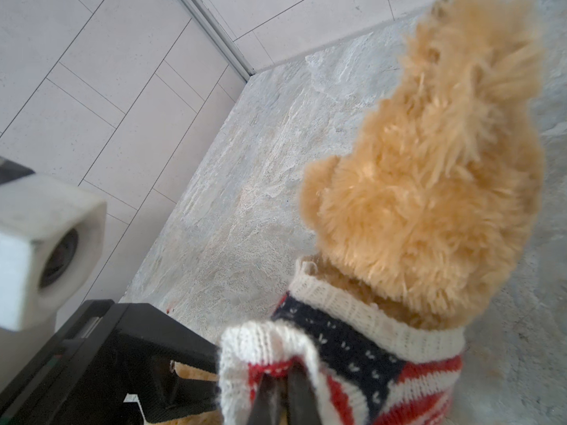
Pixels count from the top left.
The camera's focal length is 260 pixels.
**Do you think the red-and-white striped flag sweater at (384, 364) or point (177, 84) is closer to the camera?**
The red-and-white striped flag sweater at (384, 364), it seems.

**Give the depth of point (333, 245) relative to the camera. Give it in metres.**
The depth is 0.107 m.

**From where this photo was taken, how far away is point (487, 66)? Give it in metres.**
That's 0.087 m.

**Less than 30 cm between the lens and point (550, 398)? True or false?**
true

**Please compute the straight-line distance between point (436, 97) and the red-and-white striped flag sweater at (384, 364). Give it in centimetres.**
Approximately 8.7 cm.

